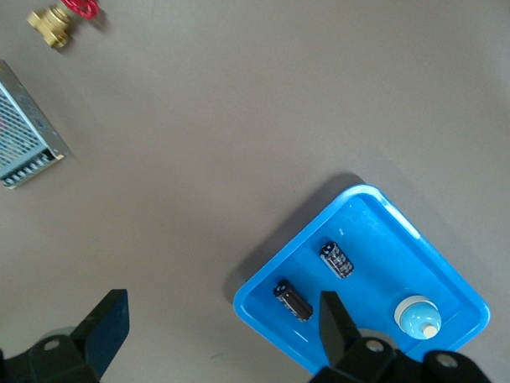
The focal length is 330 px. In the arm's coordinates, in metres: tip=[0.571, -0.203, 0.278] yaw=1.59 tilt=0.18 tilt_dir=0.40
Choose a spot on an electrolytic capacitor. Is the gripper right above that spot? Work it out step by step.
Electrolytic capacitor: pixel (331, 253)
Going straight down, the gripper lands at: (222, 178)
Error right in the picture ≈ 0.146 m
Error up in the picture ≈ -0.104 m
Picture right, in the arm's axes = (cos(yaw), sin(yaw)) = (cos(1.59), sin(1.59)) = (-0.019, 1.000)
Picture up, in the arm's axes = (-sin(yaw), cos(yaw)) = (-1.000, -0.019)
Move = error right × picture right + error up × picture up = 0.146 × (-0.019, 1.000) + (-0.104) × (-1.000, -0.019) = (0.101, 0.148) m
Target = tip + move = (0.571, -0.203) + (0.101, 0.148) = (0.672, -0.055) m
Length of the move = √(0.101² + 0.148²) = 0.179 m
Lined up (within 0.02 m)? 0.179 ≥ 0.02, so no
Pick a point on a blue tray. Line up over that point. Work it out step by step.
Blue tray: pixel (398, 265)
Going straight down, the gripper lands at: (222, 178)
Error right in the picture ≈ 0.262 m
Error up in the picture ≈ -0.145 m
Picture right, in the arm's axes = (cos(yaw), sin(yaw)) = (cos(1.59), sin(1.59)) = (-0.019, 1.000)
Picture up, in the arm's axes = (-sin(yaw), cos(yaw)) = (-1.000, -0.019)
Move = error right × picture right + error up × picture up = 0.262 × (-0.019, 1.000) + (-0.145) × (-1.000, -0.019) = (0.140, 0.265) m
Target = tip + move = (0.571, -0.203) + (0.140, 0.265) = (0.711, 0.062) m
Length of the move = √(0.140² + 0.265²) = 0.300 m
Lined up already (within 0.02 m)? 0.300 ≥ 0.02, so no
